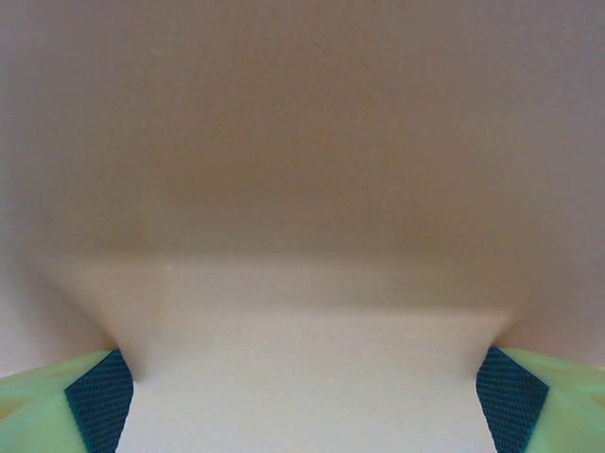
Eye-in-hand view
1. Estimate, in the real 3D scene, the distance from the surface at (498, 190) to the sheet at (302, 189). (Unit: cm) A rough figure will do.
3 cm
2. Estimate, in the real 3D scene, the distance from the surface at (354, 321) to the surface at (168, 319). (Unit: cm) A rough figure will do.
4 cm
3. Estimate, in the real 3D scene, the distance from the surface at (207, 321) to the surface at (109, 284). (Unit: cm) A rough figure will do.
2 cm
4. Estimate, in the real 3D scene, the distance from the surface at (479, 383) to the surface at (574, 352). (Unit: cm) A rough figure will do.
2 cm
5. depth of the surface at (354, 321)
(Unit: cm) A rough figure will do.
8 cm from the camera.
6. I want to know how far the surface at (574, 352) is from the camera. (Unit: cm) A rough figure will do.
It's roughly 9 cm from the lens.
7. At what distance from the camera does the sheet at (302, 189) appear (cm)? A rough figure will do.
Its depth is about 6 cm.
